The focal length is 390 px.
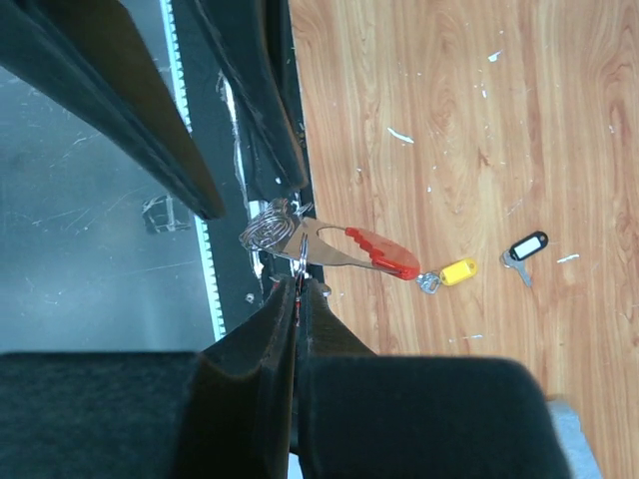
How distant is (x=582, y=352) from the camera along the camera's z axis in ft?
1.553

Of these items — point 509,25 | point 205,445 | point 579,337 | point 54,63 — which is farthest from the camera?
point 579,337

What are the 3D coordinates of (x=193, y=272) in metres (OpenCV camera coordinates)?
(-0.154, 0.045, 0.484)

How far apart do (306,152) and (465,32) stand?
228mm

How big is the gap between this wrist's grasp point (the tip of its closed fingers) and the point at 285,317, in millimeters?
47

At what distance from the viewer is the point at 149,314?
493 millimetres

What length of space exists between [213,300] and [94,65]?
43.1 centimetres

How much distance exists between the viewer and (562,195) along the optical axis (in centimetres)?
45.5

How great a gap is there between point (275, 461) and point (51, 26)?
9.3 cm

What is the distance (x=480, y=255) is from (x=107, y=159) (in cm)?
46.9

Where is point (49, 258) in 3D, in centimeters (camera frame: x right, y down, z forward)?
(-34.0, 2.8, 49.0)

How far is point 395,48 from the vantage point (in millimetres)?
446

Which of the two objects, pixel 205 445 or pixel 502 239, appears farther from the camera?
pixel 502 239

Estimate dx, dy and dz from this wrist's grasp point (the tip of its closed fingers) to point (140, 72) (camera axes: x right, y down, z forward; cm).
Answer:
(-3.8, -6.2, -5.1)

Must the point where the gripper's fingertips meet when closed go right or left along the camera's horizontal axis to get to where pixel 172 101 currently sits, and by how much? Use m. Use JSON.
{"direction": "left", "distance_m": 0.035}

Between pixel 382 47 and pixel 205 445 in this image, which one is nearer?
pixel 205 445

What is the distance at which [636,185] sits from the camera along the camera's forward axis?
450 mm

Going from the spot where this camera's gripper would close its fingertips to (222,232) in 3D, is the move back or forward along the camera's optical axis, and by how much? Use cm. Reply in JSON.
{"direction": "forward", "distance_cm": 32.7}

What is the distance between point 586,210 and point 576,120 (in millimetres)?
106

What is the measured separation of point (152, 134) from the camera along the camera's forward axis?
0.309 ft

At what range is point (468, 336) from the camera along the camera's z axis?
478 mm

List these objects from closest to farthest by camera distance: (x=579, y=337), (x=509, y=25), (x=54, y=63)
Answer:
(x=54, y=63) → (x=509, y=25) → (x=579, y=337)

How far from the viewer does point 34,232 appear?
0.487 metres

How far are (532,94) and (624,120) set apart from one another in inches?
4.31

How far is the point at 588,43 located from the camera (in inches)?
17.17

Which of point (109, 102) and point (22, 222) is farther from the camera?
point (22, 222)

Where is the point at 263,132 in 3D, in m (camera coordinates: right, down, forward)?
(-0.014, -0.027, 0.099)
